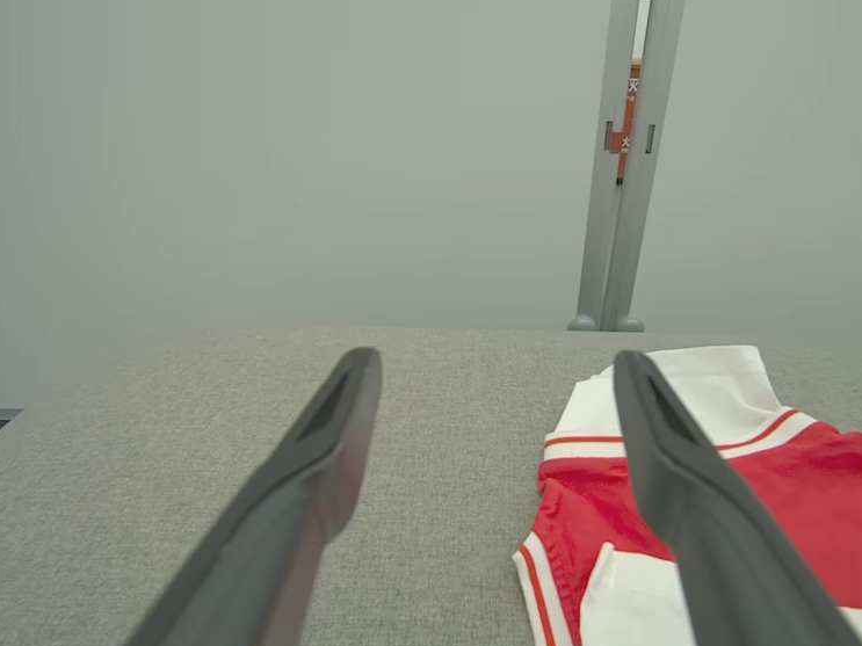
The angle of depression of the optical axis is 26°.
